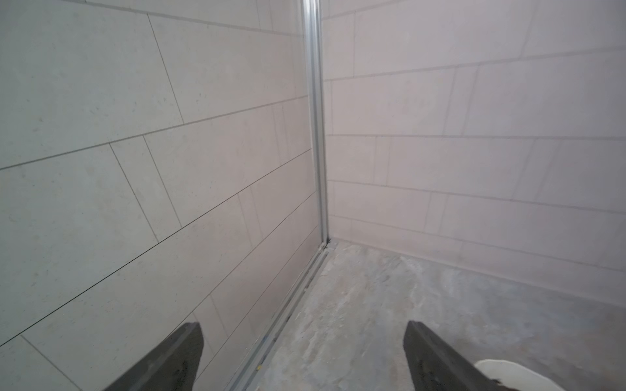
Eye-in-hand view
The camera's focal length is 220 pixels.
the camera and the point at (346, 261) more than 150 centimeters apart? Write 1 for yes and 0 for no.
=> 0
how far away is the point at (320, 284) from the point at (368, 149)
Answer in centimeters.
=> Around 36.4 centimeters
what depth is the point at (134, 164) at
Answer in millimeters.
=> Around 259 millimeters
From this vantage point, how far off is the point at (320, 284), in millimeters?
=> Around 584 millimeters
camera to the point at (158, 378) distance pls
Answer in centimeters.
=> Around 6.6 centimeters
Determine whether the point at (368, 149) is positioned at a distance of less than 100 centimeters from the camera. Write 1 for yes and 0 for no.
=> 1
